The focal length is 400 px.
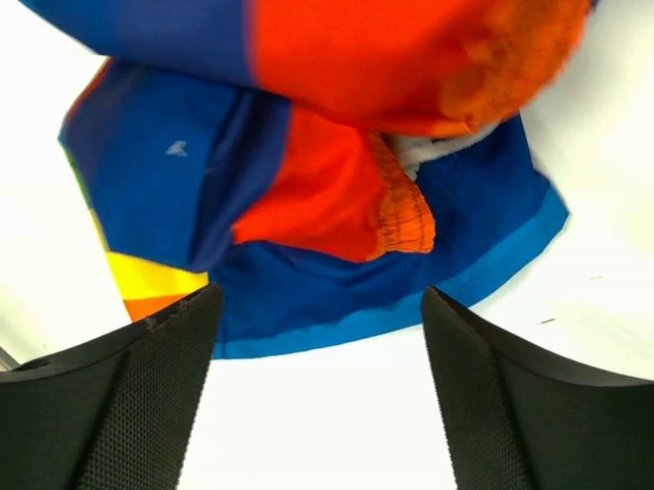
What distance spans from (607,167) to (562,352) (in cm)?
10.9

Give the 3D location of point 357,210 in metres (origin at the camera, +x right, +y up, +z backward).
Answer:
(0.010, 0.014, -0.185)

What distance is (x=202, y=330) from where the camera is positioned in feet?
0.419

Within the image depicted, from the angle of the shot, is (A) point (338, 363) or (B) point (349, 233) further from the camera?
(A) point (338, 363)

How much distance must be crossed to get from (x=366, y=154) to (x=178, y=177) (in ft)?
0.287

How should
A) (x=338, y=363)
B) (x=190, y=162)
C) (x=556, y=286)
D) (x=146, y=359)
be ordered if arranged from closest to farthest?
1. (x=146, y=359)
2. (x=190, y=162)
3. (x=556, y=286)
4. (x=338, y=363)

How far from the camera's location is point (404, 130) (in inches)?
6.90

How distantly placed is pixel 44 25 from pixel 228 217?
28.8 centimetres

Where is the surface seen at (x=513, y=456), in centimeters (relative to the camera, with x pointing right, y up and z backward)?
(3.2, -3.9, -7.2)

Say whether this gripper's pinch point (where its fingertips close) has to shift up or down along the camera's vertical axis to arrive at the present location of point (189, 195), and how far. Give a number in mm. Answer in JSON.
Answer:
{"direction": "up", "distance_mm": 41}

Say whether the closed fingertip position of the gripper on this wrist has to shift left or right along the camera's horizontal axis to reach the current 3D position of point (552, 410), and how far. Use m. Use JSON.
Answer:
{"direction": "right", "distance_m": 0.038}

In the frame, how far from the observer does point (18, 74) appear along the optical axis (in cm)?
34.7

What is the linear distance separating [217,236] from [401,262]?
0.112 meters

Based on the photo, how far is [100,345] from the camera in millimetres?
88

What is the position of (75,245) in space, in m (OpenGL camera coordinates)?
(-0.236, -0.003, -0.359)

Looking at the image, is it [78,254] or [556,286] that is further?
[78,254]

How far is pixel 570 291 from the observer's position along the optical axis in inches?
9.03

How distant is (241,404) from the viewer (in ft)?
1.065

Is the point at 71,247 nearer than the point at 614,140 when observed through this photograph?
No

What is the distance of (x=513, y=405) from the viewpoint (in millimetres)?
71

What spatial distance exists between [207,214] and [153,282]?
12.7 cm

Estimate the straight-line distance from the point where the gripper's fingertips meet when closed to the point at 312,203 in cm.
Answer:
4.8

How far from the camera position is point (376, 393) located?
0.282 meters

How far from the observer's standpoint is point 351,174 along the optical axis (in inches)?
6.96

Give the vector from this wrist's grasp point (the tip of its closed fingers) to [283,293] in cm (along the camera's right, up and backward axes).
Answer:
(-2.9, -1.5, -12.1)

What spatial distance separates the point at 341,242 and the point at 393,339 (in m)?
0.106

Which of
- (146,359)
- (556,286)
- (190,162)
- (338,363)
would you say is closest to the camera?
(146,359)
